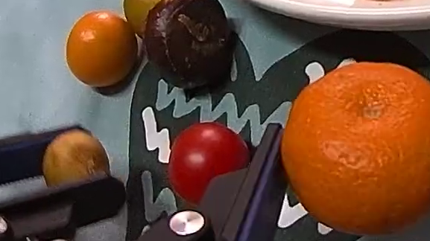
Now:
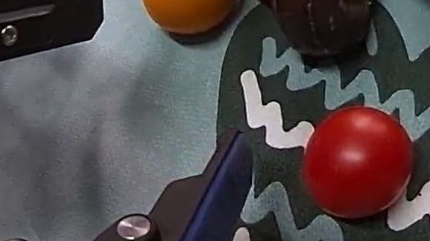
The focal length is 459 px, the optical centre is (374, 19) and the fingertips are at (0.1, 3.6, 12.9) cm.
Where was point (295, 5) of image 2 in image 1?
[157, 53]
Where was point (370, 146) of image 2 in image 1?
[206, 153]
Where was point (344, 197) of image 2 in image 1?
[193, 193]
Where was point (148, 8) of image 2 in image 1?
[73, 72]
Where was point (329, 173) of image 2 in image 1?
[183, 177]
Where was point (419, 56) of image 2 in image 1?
[262, 76]
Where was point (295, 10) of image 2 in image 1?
[158, 57]
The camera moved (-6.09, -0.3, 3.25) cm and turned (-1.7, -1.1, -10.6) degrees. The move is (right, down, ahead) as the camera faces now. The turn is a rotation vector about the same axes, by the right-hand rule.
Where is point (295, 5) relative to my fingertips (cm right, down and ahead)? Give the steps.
Match in image 1: (157, 53)
Lens distortion: too large to triangulate
Depth by eye ~ 14.2 cm
Right of the camera = (x - centre x) * depth / focal length = (295 - 374) * 14.2 / 459 = -2.4 cm
Down from the camera = (y - centre y) * depth / focal length = (5 - 19) * 14.2 / 459 = -0.4 cm
From the fingertips = (right, down, depth) - fingertips = (-2.4, -0.4, 14.2) - (0.1, 3.6, 12.9) = (-2.5, -4.0, 1.3) cm
Is that point where the fingertips would close? no
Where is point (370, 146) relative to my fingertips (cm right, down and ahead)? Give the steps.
Match in image 1: (206, 153)
Lens distortion: too large to triangulate
Depth by eye ~ 11.3 cm
Right of the camera = (x - centre x) * depth / focal length = (370 - 374) * 11.3 / 459 = -0.1 cm
Down from the camera = (y - centre y) * depth / focal length = (146 - 19) * 11.3 / 459 = 3.1 cm
From the fingertips = (right, down, depth) - fingertips = (-0.1, 3.1, 11.3) - (0.1, 3.6, 12.9) = (-0.2, -0.5, -1.6) cm
Is that point where the fingertips would close? yes
